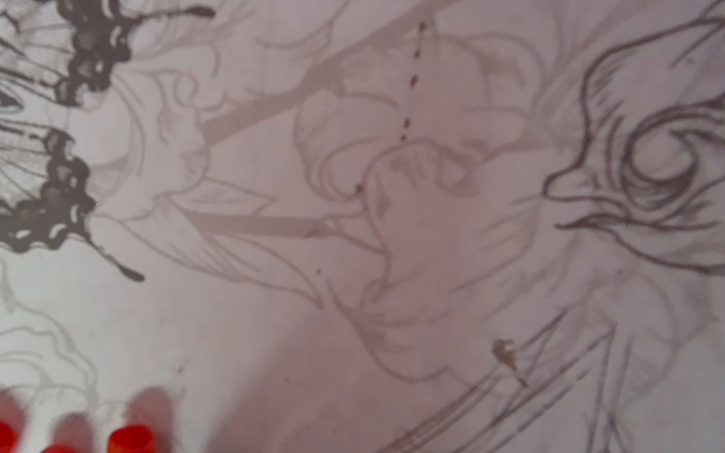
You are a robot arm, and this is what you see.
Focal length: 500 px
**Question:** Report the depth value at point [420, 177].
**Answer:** 90 mm

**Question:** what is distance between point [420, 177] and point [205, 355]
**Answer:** 49 mm

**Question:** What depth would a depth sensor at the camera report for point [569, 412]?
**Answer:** 99 mm

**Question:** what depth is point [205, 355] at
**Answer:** 91 mm

